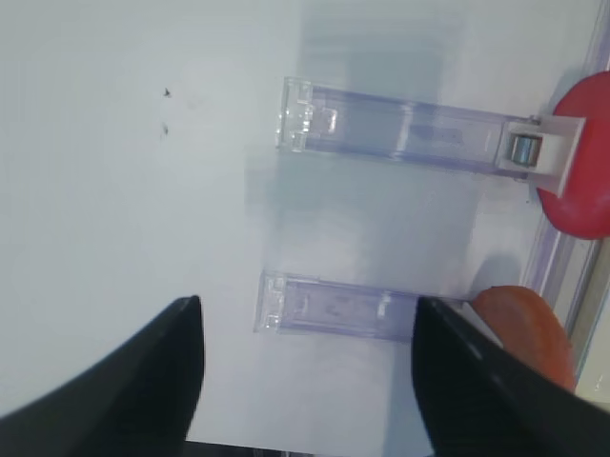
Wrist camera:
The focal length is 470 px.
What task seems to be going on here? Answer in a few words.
Handling rounded items at a clear rack
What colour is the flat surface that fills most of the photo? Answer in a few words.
White or pale grey
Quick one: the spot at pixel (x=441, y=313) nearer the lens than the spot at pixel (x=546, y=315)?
yes
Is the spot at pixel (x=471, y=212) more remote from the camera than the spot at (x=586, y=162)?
yes
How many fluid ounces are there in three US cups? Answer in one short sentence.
Three US cups hold 24 US fluid ounces.
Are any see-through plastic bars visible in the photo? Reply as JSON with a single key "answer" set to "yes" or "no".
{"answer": "yes"}
